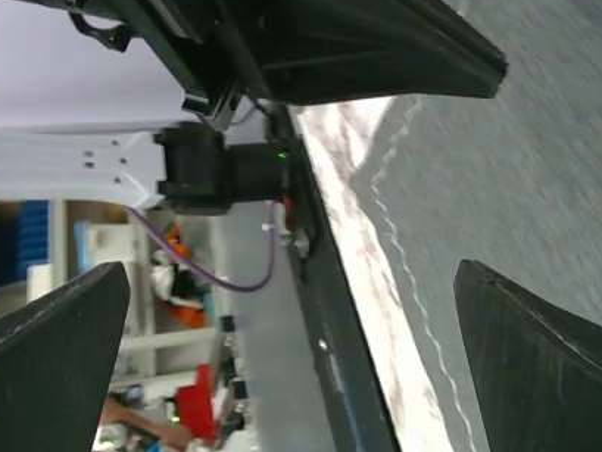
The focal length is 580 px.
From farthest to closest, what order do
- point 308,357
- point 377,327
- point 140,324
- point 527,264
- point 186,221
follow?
1. point 186,221
2. point 140,324
3. point 308,357
4. point 377,327
5. point 527,264

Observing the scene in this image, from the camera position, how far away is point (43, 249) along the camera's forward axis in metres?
2.459

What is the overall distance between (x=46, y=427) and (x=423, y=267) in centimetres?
28.1

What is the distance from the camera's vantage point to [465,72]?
0.184m

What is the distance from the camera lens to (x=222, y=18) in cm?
17.1

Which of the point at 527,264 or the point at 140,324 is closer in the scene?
the point at 527,264

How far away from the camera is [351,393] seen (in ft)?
1.673

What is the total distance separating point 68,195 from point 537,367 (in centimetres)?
46.9

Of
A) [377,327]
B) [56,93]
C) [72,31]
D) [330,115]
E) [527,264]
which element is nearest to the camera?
[527,264]

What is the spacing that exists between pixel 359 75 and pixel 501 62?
48mm

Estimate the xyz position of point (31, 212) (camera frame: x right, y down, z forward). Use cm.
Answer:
(-116.8, -5.9, 252.0)

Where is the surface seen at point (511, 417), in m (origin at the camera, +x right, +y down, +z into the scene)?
(0.040, 0.036, 0.110)

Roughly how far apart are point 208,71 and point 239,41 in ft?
0.067

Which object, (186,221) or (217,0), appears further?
(186,221)

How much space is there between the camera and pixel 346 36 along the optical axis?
184 millimetres

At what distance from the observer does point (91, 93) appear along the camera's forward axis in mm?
838

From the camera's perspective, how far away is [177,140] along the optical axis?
0.547 m

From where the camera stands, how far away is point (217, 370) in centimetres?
113.4

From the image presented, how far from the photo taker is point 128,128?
35.97 inches

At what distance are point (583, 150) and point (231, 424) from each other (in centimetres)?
99.2

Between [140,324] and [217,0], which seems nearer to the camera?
[217,0]

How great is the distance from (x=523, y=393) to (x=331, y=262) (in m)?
0.423

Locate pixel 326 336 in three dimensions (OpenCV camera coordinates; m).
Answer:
(0.024, 0.104, 0.555)
